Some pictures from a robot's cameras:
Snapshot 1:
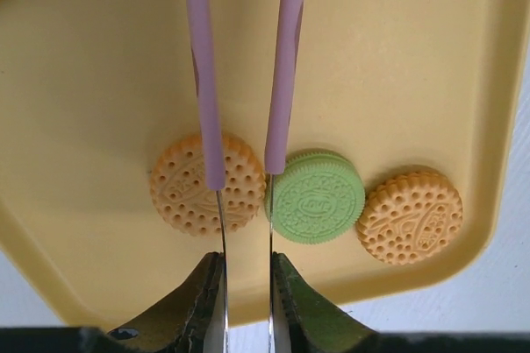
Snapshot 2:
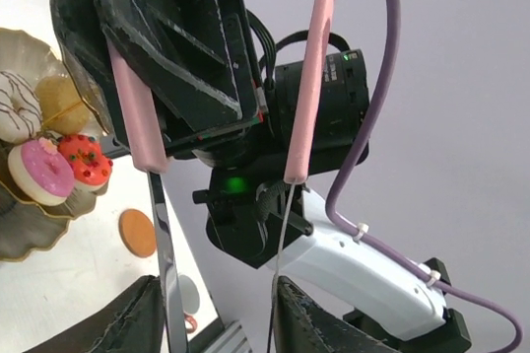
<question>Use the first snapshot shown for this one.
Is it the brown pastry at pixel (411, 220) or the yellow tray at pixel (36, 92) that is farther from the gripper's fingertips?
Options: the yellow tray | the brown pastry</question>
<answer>the yellow tray</answer>
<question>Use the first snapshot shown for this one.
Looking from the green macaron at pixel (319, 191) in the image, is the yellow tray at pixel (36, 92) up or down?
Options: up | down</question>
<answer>up</answer>
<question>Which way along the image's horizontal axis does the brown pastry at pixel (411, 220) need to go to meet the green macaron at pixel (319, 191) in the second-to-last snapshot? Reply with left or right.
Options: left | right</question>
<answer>left</answer>
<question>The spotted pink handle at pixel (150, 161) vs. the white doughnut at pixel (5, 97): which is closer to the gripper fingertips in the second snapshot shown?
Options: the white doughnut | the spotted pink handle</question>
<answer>the spotted pink handle</answer>
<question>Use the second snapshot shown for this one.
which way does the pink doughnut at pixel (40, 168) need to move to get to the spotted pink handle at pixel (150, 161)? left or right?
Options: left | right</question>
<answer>right</answer>
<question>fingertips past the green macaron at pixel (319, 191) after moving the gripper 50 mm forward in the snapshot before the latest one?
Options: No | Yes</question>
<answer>Yes</answer>
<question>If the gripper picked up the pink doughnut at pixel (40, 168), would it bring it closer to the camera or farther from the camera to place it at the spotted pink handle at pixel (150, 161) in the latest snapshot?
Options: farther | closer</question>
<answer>closer</answer>
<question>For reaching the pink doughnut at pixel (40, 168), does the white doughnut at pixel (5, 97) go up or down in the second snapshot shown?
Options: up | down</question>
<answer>down</answer>
